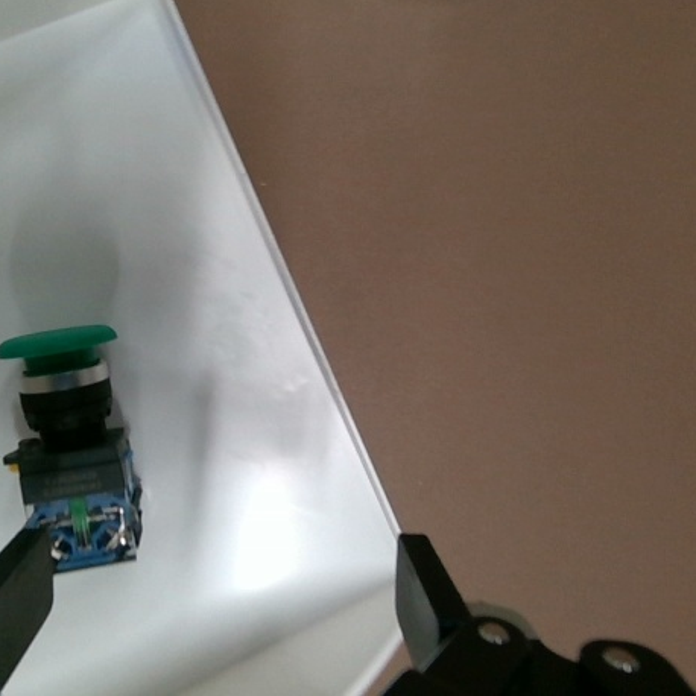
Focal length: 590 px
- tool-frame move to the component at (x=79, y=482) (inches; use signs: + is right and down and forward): (-2.0, -0.3, 1.2)
